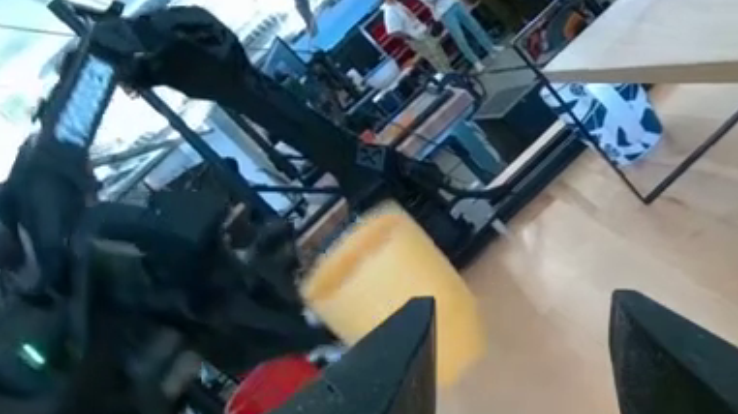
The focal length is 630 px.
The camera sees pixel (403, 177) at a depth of 74 centimeters.
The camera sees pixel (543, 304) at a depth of 51 centimeters.
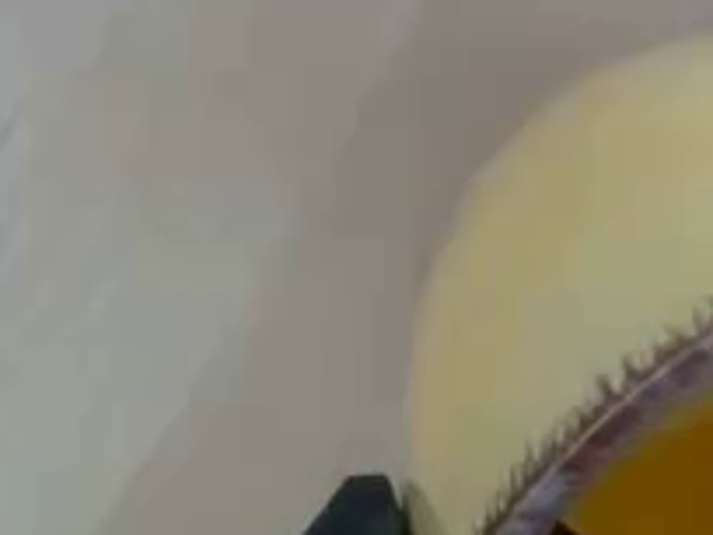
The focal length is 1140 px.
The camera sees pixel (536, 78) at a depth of 22 centimeters.
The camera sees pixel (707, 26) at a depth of 22 centimeters.
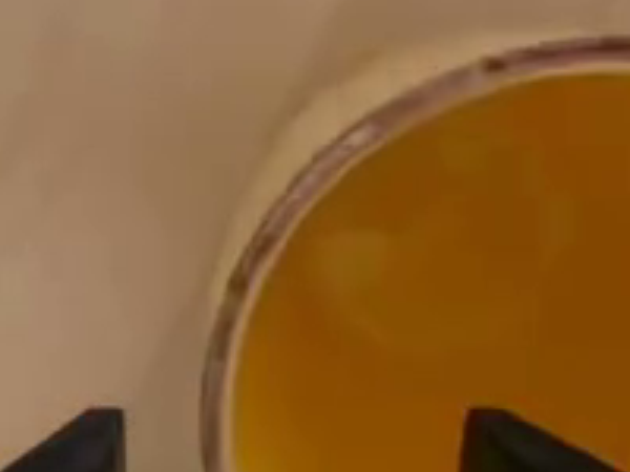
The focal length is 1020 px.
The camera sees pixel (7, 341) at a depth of 22 centimeters.
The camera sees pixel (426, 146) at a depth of 21 centimeters.
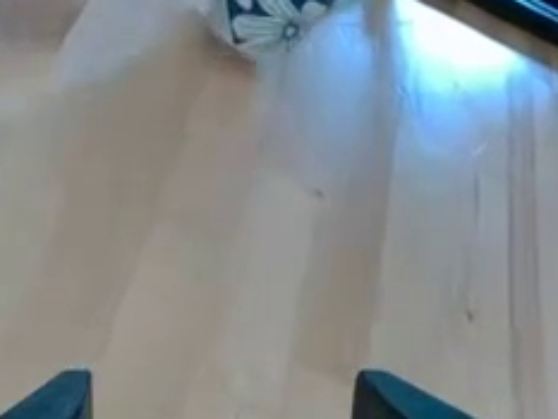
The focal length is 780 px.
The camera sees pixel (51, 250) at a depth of 40 centimeters.
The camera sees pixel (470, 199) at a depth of 59 centimeters.
